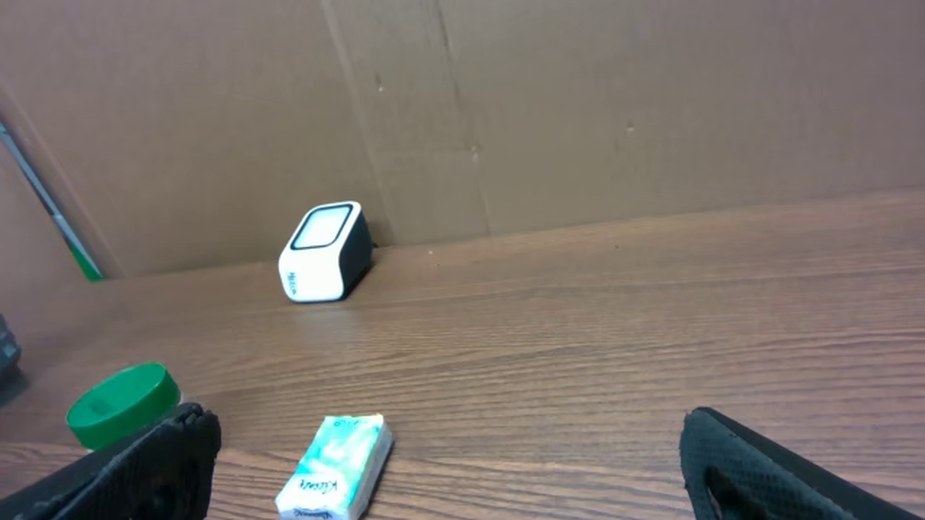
what's the forward distance to the green lid from the fingertips along the approach axis
Reply in plain English.
Looks like 7.4 inches.

what's the forward distance to the teal wipes pack from the fingertips along the approach axis
Reply in plain English.
Looks like 5.1 inches.

Relative to the hand, does the teal wipes pack fall on the left or right? Reply in plain English.
Easy: left.

Is the teal wipes pack higher or lower than the gripper's aim point in the wrist camera, and by what distance? Reply in plain English.
Offset is 7.0 inches down.

From the wrist camera view, is the green lid on the gripper's left side? Return a boolean.
true

